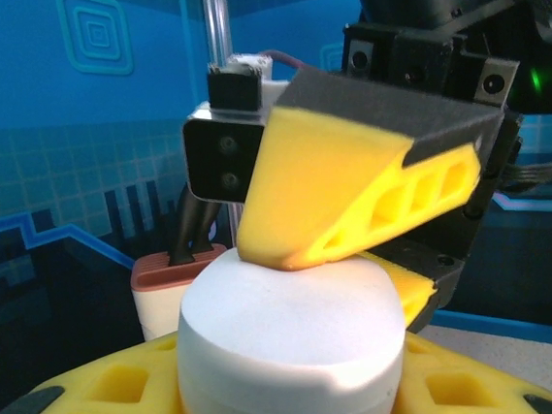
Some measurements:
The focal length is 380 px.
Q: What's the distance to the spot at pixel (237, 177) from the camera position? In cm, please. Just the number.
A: 17.4
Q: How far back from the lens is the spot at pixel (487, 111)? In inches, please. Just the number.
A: 3.4
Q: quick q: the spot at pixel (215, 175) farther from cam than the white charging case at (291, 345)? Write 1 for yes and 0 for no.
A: 1
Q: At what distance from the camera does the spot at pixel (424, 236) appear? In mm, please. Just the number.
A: 141
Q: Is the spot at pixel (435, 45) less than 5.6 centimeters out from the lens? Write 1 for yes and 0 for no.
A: 0
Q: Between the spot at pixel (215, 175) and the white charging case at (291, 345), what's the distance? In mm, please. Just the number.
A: 128
